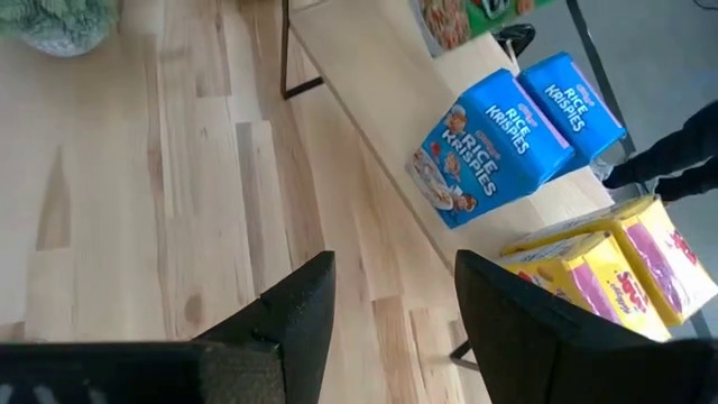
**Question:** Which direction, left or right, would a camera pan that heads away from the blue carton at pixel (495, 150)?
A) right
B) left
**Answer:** B)

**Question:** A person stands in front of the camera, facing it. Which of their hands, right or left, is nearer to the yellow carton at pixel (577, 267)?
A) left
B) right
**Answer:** A)

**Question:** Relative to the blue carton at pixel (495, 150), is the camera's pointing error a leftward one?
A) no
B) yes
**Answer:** B)

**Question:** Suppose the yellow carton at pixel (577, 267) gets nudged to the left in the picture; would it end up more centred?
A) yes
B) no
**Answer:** A)

